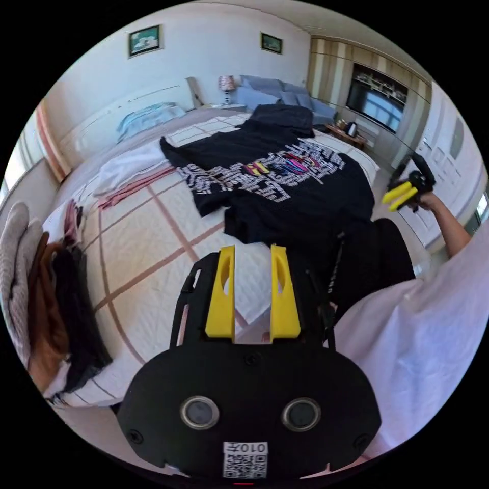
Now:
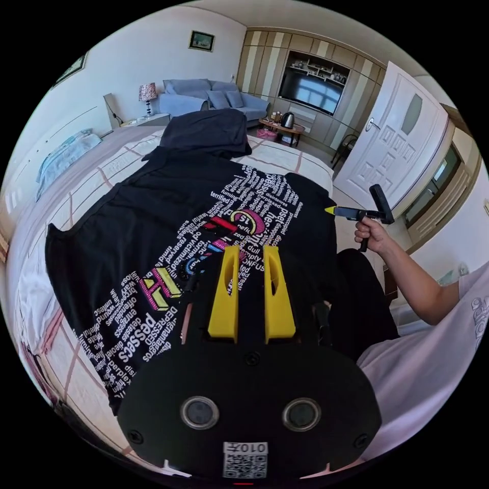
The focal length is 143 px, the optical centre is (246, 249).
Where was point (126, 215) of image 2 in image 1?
[229, 144]
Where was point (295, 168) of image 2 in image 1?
[345, 152]
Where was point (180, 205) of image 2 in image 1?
[266, 146]
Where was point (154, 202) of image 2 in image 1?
[249, 142]
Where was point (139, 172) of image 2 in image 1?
[234, 131]
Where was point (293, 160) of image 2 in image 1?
[345, 148]
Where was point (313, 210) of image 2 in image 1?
[352, 172]
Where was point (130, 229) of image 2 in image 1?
[233, 149]
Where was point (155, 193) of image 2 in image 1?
[249, 139]
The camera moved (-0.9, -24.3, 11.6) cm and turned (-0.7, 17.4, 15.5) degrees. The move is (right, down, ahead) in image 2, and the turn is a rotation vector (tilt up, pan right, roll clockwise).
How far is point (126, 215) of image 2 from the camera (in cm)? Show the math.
Same point in image 1: (229, 144)
Lens distortion: too large to triangulate
Estimated depth ~ 23.6 cm
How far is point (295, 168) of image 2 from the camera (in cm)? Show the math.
Same point in image 1: (345, 152)
Lens distortion: too large to triangulate
Estimated depth ~ 41.9 cm
